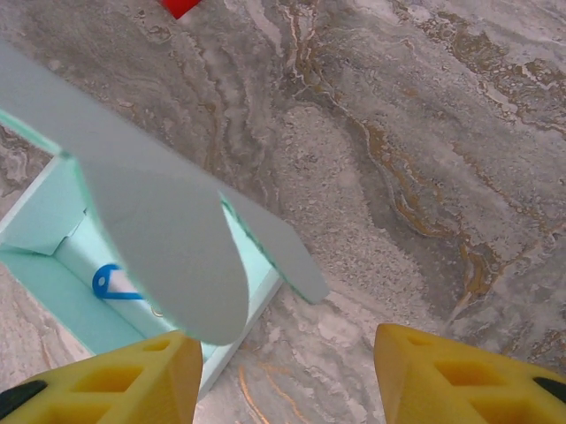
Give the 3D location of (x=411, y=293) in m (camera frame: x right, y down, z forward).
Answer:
(0.074, 0.047, 0.199)

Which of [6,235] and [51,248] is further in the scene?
[51,248]

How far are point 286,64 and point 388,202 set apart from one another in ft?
0.41

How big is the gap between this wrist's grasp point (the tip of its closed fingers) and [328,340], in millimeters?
115

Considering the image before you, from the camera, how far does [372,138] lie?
8.94 inches

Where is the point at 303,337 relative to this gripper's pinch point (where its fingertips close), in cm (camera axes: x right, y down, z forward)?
(1.0, 3.8, 10.8)

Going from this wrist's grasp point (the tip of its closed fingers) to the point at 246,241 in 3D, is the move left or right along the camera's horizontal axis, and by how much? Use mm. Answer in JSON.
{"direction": "left", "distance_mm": 25}

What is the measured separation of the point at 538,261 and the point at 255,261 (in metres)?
0.16

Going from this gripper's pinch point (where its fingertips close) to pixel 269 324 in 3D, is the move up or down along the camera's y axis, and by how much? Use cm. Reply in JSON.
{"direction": "down", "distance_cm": 3.2}

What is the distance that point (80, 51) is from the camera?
28.7 centimetres

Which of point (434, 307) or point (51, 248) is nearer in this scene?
point (434, 307)

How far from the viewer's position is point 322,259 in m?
0.21

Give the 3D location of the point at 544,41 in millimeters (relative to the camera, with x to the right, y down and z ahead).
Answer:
(172, -113, 226)

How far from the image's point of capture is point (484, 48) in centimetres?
23.2

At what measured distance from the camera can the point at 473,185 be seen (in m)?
0.21

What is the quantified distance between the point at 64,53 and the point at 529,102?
356 mm

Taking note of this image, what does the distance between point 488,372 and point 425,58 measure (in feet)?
0.74

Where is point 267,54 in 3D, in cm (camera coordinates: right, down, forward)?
(-1.2, -11.9, 25.8)

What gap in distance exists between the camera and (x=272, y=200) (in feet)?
0.74

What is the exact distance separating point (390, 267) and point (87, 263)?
0.651 feet

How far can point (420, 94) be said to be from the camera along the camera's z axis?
23.0cm

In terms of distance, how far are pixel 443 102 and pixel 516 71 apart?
0.05 m

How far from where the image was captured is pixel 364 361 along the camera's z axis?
193 millimetres

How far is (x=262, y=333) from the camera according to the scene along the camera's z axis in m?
0.21

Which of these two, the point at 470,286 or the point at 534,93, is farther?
the point at 534,93
